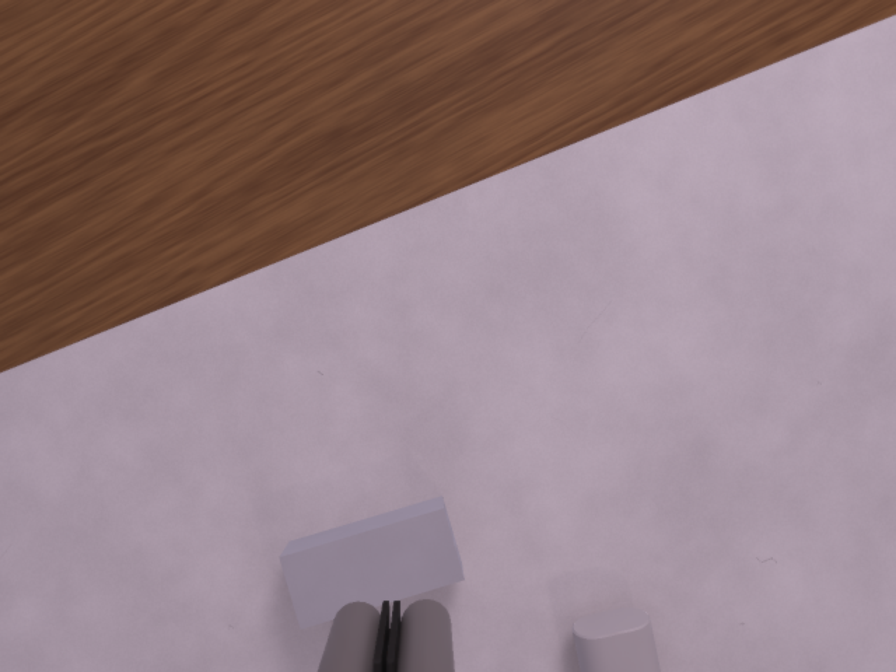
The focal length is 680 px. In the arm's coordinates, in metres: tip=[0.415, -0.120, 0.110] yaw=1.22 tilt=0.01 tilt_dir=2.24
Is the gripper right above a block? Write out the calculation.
Block: at (371, 562)
Going straight down, the gripper lands at: (405, 501)
Error right in the picture ≈ -0.013 m
Error up in the picture ≈ -0.017 m
Picture right, in the arm's axes = (cos(yaw), sin(yaw)) = (cos(1.22), sin(1.22)) = (0.344, 0.939)
Picture up, in the arm's axes = (-sin(yaw), cos(yaw)) = (-0.939, 0.344)
Move = error right × picture right + error up × picture up = -0.013 × (0.344, 0.939) + (-0.017) × (-0.939, 0.344) = (0.011, -0.018) m
New position = tip + move = (0.415, -0.120) + (0.011, -0.018) = (0.426, -0.138) m
Length of the move = √(0.011² + (-0.018)²) = 0.021 m
Lined up (within 0.02 m)? 0.021 ≥ 0.02, so no
